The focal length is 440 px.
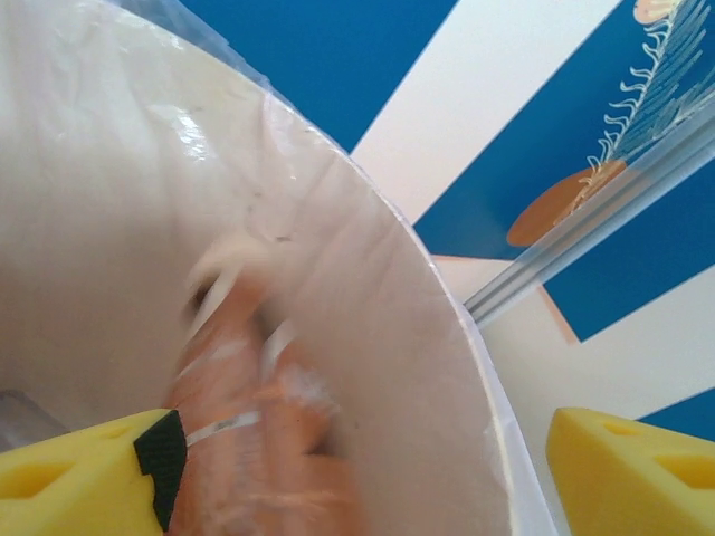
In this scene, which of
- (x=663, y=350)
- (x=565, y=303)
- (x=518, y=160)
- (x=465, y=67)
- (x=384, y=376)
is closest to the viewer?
(x=384, y=376)

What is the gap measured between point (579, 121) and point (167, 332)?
391 millimetres

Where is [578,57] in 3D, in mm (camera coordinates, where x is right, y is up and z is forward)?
(169, 162, 335)

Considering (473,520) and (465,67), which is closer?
(473,520)

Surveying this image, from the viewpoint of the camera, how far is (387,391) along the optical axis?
0.176 m

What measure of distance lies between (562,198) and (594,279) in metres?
0.135

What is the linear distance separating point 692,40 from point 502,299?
39.0 centimetres

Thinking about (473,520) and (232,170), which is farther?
(232,170)

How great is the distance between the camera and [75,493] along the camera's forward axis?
0.062m

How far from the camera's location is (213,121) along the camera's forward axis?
199 mm

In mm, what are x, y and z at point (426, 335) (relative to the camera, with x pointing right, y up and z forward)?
(26, -26, 167)

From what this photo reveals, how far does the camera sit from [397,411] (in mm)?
169

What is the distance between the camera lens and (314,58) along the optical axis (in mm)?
256

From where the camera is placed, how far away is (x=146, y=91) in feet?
0.622

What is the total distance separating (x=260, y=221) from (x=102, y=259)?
0.317ft

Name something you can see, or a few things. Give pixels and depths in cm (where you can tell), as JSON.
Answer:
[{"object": "bin", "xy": [423, 335], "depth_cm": 16.8}, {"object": "blurred orange bottle", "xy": [256, 426]}]

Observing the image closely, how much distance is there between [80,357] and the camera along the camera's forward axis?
27.7 cm

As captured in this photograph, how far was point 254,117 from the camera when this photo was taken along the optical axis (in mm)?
196
